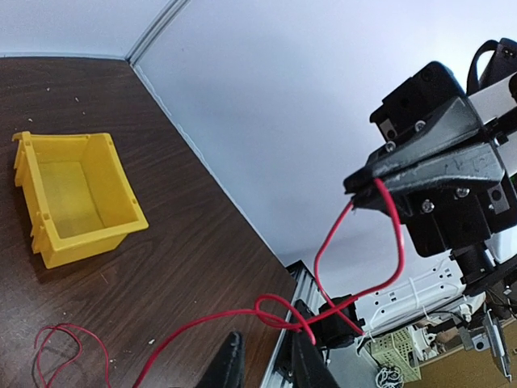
**Would the hand remain short of the yellow bin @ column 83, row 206 following a 400 mm forward move along its axis? Reply YES or NO.**
NO

**gripper has to go left to reach the yellow bin? Reply YES or NO.**
YES

